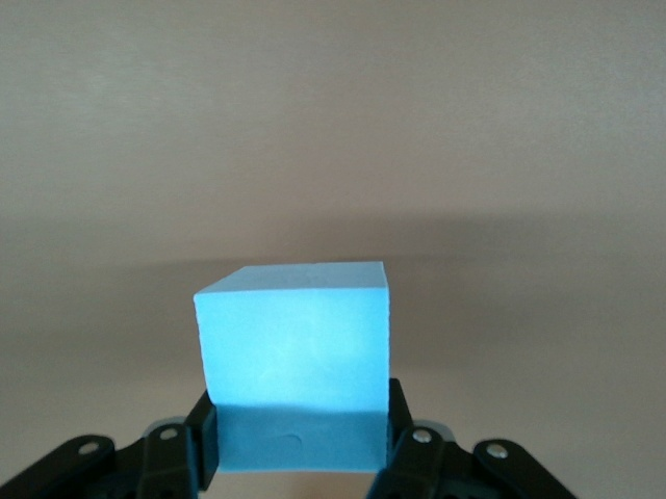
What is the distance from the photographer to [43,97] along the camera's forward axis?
22.3cm

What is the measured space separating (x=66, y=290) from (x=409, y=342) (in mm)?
222

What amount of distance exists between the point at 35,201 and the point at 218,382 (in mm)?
190

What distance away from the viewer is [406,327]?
270mm

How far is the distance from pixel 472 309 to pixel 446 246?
48mm

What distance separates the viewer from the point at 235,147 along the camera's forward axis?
23.6 cm

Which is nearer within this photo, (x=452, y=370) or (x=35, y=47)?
(x=35, y=47)

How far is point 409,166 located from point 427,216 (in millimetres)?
33

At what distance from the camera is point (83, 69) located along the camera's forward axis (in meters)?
0.22

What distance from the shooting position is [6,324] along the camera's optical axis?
25.1cm

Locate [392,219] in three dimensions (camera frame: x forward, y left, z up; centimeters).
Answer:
(25.3, -3.6, 2.0)

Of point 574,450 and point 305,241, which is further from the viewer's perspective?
point 574,450

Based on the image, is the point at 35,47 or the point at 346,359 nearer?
the point at 346,359

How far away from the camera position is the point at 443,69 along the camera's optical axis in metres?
0.23

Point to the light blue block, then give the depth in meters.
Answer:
[293,353], 0.125 meters

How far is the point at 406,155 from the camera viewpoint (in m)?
0.24

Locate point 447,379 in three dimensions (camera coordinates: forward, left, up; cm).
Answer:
(28.1, -7.9, -9.0)

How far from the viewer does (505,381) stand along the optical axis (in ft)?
0.93
